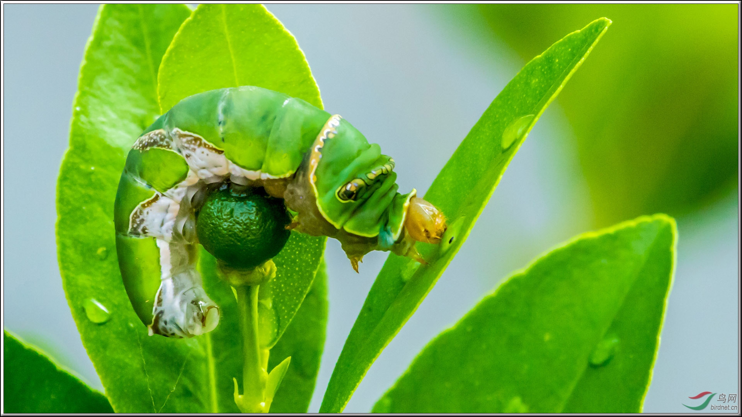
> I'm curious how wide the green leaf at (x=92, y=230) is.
2.6 centimetres.
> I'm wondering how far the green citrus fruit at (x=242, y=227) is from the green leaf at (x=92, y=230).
2.1 centimetres.
